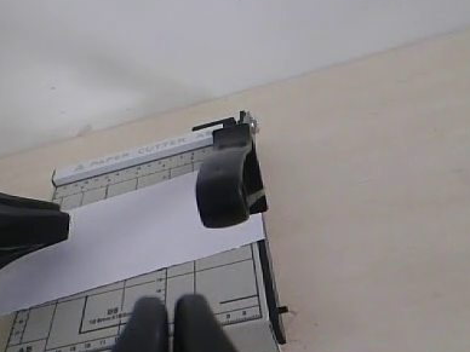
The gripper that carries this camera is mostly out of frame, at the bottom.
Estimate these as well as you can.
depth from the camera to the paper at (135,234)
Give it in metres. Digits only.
0.447

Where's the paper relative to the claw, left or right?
left

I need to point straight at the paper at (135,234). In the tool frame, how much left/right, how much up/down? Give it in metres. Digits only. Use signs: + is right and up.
-0.024, -0.123

